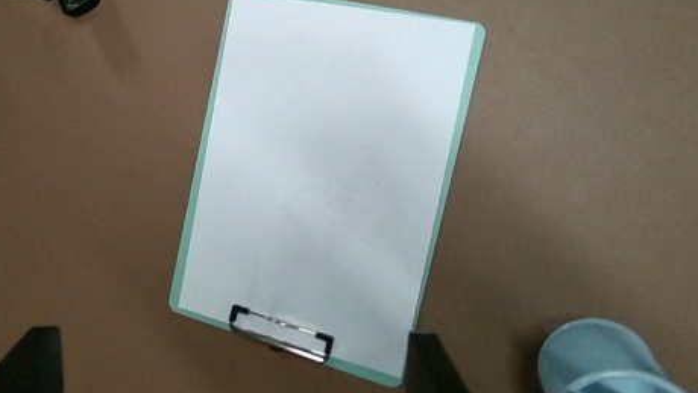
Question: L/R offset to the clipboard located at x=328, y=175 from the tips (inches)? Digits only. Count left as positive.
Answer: -2.2

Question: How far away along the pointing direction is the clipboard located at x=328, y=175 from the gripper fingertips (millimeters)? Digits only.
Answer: 339

